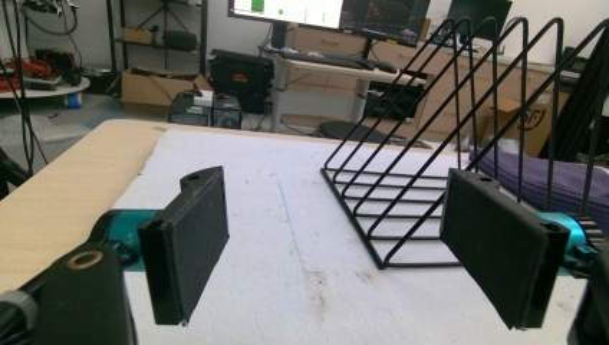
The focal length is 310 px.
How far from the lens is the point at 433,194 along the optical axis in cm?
35.3

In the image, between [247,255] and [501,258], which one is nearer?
[501,258]

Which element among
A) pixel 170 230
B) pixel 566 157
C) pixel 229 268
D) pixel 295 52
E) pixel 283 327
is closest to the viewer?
pixel 170 230

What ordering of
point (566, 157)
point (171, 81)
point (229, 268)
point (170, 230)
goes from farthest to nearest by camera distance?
point (171, 81) → point (566, 157) → point (229, 268) → point (170, 230)

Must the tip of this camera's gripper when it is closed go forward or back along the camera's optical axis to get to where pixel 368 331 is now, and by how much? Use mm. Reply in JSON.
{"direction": "forward", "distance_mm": 63}

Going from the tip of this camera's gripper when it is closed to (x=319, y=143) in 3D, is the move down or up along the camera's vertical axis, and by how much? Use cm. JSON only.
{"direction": "up", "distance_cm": 5.0}

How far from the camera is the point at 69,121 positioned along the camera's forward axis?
2.019 metres

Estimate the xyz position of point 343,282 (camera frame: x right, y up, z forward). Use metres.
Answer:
(0.026, -0.074, 0.209)

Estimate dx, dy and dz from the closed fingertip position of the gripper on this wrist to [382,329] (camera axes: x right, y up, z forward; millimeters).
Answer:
(35, -84, 66)

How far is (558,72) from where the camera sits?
18.6cm

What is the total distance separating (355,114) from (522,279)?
7.017ft

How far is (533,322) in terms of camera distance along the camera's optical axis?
72 millimetres

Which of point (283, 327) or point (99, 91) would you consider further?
point (99, 91)

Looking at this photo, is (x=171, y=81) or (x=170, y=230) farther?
(x=171, y=81)

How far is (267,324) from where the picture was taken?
0.562ft

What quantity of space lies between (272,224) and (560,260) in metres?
0.208

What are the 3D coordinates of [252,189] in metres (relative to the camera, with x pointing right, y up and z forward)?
(-0.051, -0.016, 0.304)

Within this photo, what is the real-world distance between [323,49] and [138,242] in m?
2.718

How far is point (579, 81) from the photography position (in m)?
1.241

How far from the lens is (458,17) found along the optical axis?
120.31 inches

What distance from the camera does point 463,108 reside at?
303.4cm

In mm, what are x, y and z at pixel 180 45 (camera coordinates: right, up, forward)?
(-1080, 1102, 2690)

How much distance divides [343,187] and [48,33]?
332.0cm

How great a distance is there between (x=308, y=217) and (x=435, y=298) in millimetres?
116

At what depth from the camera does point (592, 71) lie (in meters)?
1.211

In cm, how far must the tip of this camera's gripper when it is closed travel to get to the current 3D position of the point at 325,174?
24.0

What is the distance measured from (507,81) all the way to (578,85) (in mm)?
1956
